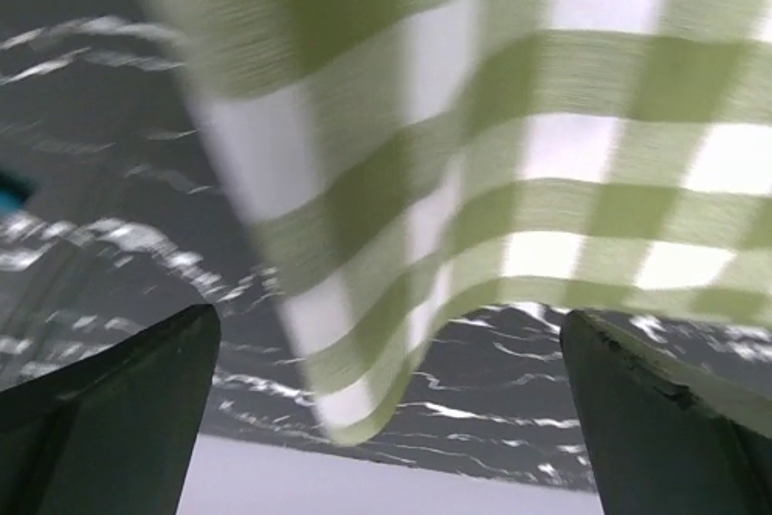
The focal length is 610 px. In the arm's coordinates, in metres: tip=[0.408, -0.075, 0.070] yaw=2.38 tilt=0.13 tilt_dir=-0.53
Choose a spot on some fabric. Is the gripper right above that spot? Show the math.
Fabric: at (558, 84)
Where the gripper would land: (415, 157)
Error right in the picture ≈ 0.036 m
Error up in the picture ≈ 0.033 m
Picture right, in the arm's axes = (cos(yaw), sin(yaw)) = (cos(2.38), sin(2.38)) = (-0.724, 0.690)
Picture up, in the arm's axes = (-sin(yaw), cos(yaw)) = (-0.690, -0.724)
Move = error right × picture right + error up × picture up = 0.036 × (-0.724, 0.690) + 0.033 × (-0.690, -0.724) = (-0.049, 0.001) m
Goal = tip + move = (0.408, -0.075) + (-0.049, 0.001) = (0.359, -0.074) m
Length of the move = √((-0.049)² + 0.001²) = 0.049 m
Lined up (within 0.02 m)? 0.049 ≥ 0.02, so no
